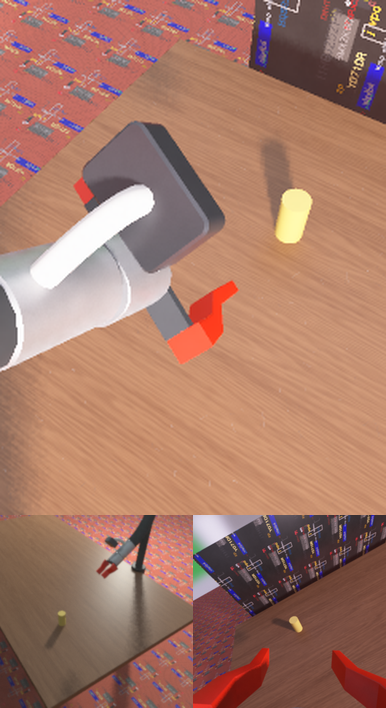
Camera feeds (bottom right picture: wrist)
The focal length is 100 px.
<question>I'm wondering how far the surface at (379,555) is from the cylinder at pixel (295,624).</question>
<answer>Somewhere around 58.4 centimetres.</answer>
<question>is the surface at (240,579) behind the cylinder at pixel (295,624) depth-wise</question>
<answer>Yes</answer>
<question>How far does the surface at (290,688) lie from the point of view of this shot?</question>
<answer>Its depth is about 27.0 centimetres.</answer>
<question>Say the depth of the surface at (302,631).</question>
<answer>About 37.7 centimetres from the camera.</answer>
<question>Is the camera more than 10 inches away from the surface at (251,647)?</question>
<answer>Yes</answer>
